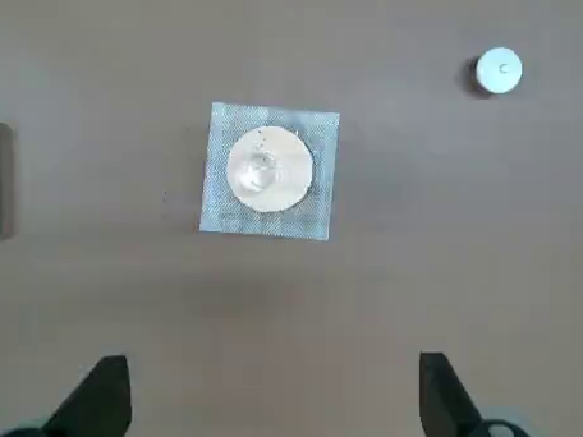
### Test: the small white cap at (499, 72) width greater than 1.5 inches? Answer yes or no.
yes

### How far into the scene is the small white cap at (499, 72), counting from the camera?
22.2 inches

